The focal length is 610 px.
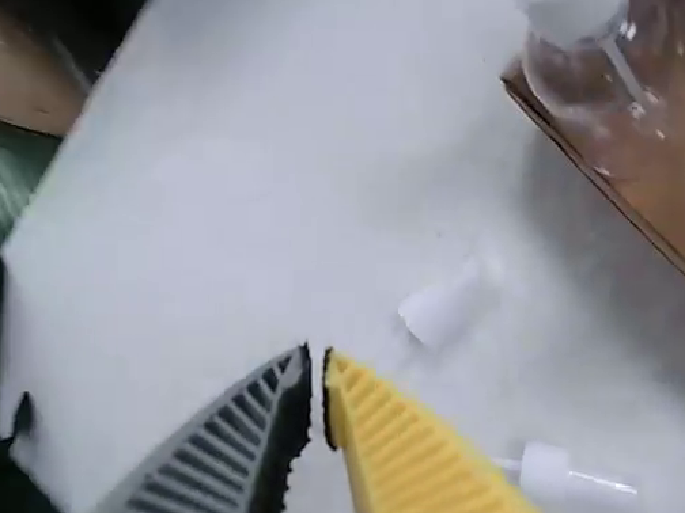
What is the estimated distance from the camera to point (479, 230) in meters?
0.28

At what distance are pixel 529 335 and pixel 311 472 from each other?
0.14 m

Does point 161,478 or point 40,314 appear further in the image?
point 40,314

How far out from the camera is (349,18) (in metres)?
0.33

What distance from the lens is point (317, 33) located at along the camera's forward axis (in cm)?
34.5

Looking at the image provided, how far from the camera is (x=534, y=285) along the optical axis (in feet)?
0.86

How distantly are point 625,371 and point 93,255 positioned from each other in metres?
0.36

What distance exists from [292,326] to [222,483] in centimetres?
24.4

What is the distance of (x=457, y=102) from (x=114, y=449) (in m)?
0.31

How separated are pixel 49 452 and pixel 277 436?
16.56 inches

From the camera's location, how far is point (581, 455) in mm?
243

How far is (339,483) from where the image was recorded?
308mm

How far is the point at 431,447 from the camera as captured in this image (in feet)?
0.33

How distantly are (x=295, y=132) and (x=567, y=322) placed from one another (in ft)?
0.59

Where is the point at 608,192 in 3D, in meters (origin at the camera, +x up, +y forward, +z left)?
(0.026, 0.249, -0.108)

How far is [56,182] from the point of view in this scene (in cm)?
47.8

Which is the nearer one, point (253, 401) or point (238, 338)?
point (253, 401)

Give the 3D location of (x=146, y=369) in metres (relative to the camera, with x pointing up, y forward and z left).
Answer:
(-0.074, 0.402, 0.128)

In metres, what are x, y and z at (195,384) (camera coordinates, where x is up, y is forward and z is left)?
(-0.078, 0.375, 0.090)

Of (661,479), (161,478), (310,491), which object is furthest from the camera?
(310,491)

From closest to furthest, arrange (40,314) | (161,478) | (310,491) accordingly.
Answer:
(161,478), (310,491), (40,314)

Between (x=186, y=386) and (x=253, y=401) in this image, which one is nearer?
(x=253, y=401)

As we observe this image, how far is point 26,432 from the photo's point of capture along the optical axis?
47.6 cm
